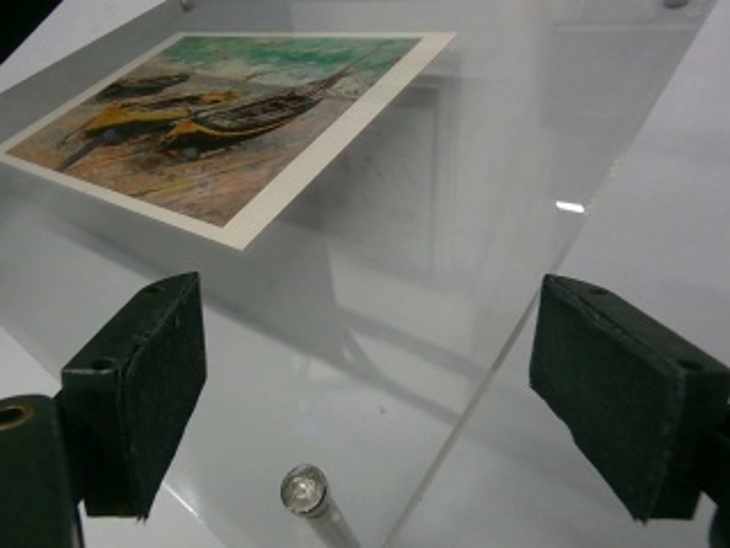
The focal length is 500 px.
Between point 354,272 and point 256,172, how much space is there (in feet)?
0.171

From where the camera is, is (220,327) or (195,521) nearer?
(195,521)

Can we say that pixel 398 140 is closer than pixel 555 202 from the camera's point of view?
No

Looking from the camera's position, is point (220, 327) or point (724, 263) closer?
point (724, 263)

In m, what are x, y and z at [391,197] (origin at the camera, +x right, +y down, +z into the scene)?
(0.010, -0.029, 0.192)

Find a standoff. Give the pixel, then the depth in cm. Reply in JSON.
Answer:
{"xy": [302, 489], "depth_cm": 7.9}

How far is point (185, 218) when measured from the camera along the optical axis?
0.453 feet

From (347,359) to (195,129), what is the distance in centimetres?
10.5

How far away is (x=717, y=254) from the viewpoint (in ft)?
0.463

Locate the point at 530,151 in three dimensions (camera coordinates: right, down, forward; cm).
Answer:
(5.8, -4.3, 18.0)

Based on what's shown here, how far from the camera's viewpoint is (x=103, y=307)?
0.218 metres

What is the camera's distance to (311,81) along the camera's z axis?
191 millimetres

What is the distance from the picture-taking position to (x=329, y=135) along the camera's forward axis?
0.520 ft

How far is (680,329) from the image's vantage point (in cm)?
13.5

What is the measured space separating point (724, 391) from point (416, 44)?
0.555ft

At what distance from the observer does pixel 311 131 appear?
163 mm

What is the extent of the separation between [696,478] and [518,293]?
8.4 cm

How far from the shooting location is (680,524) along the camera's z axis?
0.314 ft
